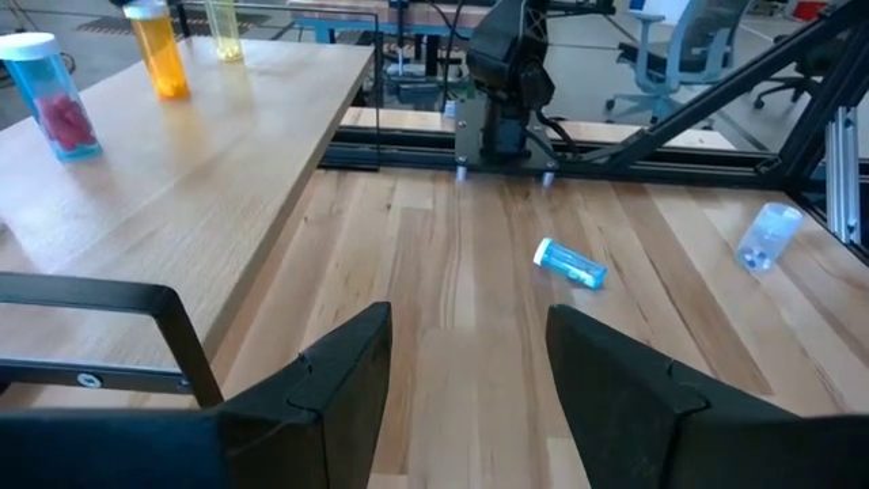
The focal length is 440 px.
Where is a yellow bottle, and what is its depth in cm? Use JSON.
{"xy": [170, 88], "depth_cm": 32.1}
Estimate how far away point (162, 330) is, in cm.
12.9
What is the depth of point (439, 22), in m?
1.382
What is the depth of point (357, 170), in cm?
54.8
